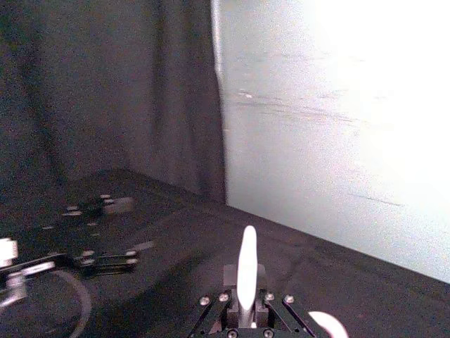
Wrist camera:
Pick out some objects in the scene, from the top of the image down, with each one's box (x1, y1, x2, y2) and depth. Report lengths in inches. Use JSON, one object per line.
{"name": "black curtain", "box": [0, 0, 226, 207], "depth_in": 26.7}
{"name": "white curved object", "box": [237, 225, 257, 327], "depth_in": 5.1}

